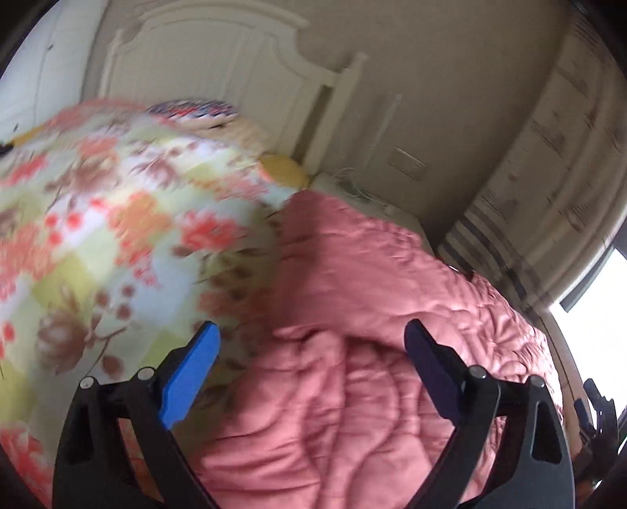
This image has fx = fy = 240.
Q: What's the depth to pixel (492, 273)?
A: 65.8 cm, roughly.
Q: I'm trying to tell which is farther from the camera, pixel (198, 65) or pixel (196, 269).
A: Looks like pixel (198, 65).
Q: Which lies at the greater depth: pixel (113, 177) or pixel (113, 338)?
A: Probably pixel (113, 177).
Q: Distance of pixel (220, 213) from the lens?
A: I'd say 27.6 cm.
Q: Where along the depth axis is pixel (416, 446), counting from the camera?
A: Maybe 12.4 cm.
